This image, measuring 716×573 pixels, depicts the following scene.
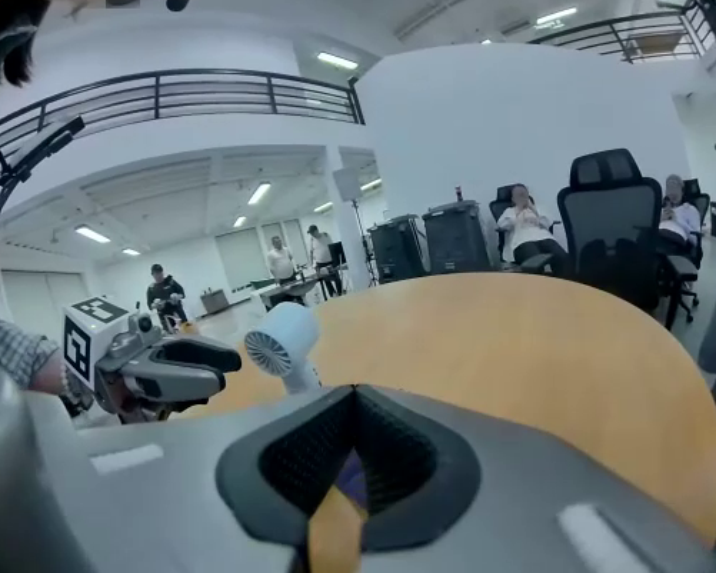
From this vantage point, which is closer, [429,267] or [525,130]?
[525,130]

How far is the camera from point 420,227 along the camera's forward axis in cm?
214.0

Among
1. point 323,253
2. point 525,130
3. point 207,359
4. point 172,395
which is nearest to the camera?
point 172,395

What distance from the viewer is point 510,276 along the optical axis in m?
0.510

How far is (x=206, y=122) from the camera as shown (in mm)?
1334

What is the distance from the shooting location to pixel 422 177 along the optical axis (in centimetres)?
201.9

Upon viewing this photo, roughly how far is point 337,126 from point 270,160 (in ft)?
2.798

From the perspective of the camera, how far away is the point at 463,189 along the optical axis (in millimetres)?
1781

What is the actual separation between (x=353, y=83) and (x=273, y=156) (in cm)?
139.8

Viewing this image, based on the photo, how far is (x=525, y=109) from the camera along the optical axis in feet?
3.778

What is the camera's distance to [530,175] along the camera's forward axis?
4.438 ft

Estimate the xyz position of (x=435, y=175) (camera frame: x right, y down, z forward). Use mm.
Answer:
(758, -1101, 1917)

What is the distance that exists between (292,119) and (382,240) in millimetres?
1533

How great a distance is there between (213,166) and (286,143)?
0.792m

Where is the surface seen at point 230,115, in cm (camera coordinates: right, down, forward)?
(-112.3, -150.1, 143.7)

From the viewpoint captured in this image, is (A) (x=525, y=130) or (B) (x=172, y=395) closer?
(B) (x=172, y=395)

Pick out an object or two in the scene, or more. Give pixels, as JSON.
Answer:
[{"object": "fan", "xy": [279, 339]}]

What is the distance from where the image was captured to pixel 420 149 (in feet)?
6.258
